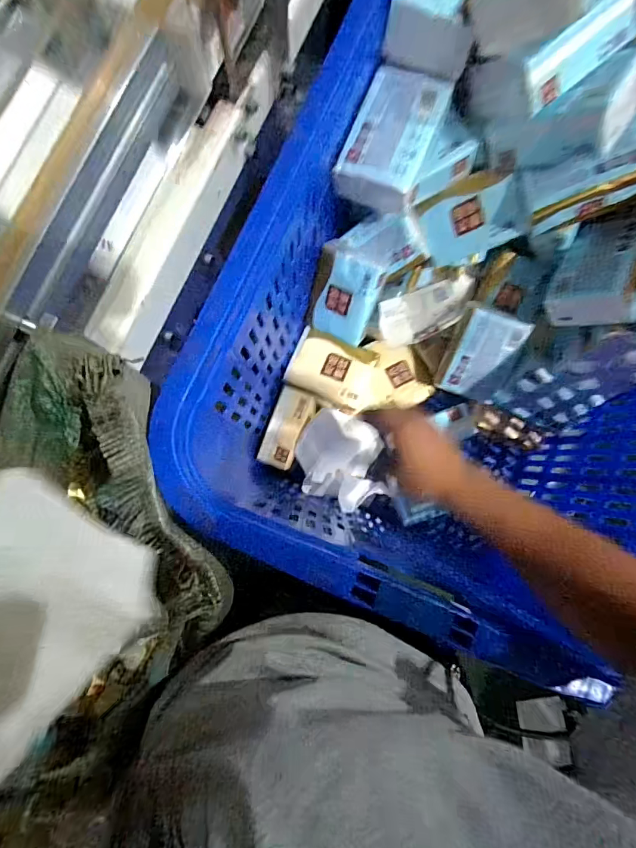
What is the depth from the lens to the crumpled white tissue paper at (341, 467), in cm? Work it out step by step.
Edge pixels: (342, 412), (342, 512)
Real size parallel to the image plane ≈ 14.9 cm
Apparent size = 512 − 412 = 100 px
Focal length ≈ 410 px
Depth = focal length × real size ÷ apparent size = 410 × 14.9 ÷ 100 = 61.1 cm
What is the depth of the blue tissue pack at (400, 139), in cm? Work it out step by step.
Edge pixels: (418, 73), (360, 205)
Real size parallel to the image plane ≈ 15.9 cm
Apparent size = √((418 − 360)² + (205 − 73)²) = 144 px
Depth = focal length × real size ÷ apparent size = 410 × 15.9 ÷ 144 = 45.3 cm
